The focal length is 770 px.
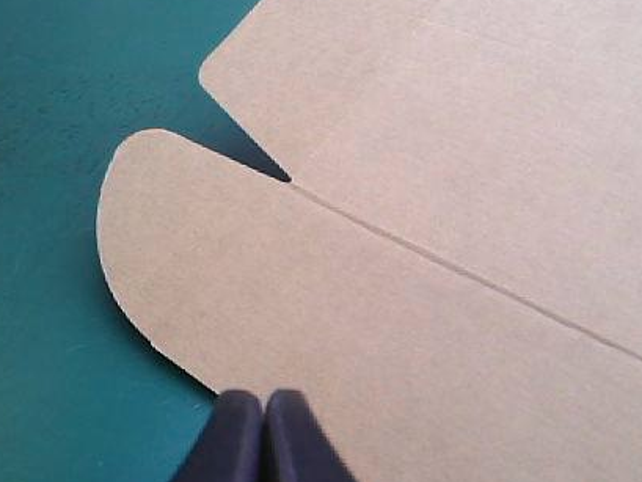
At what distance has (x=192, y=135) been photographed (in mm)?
466

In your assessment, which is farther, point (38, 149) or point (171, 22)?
point (171, 22)

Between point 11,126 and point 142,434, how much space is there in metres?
0.26

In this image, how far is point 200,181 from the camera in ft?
1.22

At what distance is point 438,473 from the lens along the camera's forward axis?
0.28m

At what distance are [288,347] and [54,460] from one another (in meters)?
0.10

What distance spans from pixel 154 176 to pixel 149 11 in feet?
0.84

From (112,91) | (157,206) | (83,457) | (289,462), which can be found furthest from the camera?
(112,91)

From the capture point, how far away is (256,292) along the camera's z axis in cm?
33.7

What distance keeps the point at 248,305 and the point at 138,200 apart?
0.09 metres

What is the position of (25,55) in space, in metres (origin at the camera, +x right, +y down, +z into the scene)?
(-0.210, -0.132, 0.538)

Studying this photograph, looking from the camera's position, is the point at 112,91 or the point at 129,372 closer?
the point at 129,372

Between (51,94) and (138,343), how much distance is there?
0.24 metres

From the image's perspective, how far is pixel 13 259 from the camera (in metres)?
0.38

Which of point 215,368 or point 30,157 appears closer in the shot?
point 215,368

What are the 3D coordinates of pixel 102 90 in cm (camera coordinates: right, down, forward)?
(-14.4, -10.0, 50.4)

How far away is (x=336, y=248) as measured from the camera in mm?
339

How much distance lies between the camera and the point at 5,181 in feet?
1.41

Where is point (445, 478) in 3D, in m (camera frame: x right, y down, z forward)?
(0.044, 0.084, 0.281)

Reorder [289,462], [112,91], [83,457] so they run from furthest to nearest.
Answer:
1. [112,91]
2. [83,457]
3. [289,462]

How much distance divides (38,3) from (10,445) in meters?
0.41

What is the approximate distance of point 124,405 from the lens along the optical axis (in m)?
0.32

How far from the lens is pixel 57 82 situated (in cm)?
51.3
